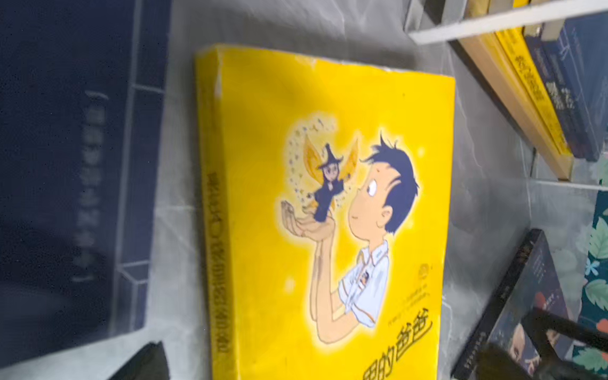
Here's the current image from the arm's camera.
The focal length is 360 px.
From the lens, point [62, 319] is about 0.100m away.
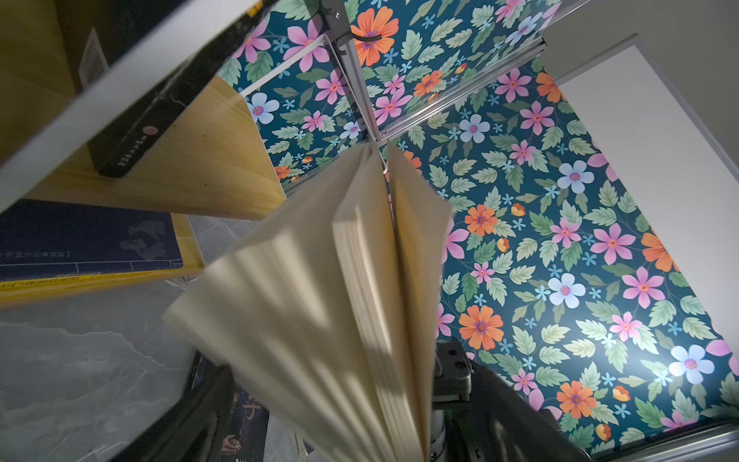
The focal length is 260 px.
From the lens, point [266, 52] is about 0.443m away.
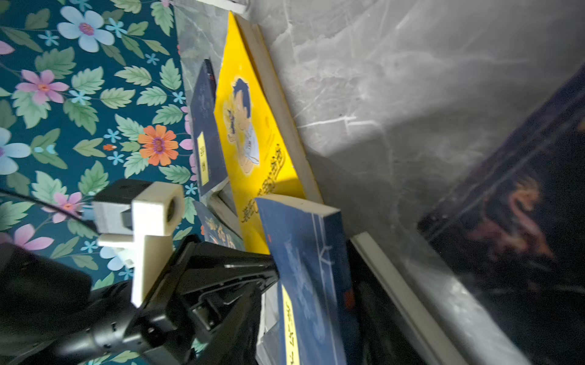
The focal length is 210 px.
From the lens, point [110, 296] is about 0.185m away.
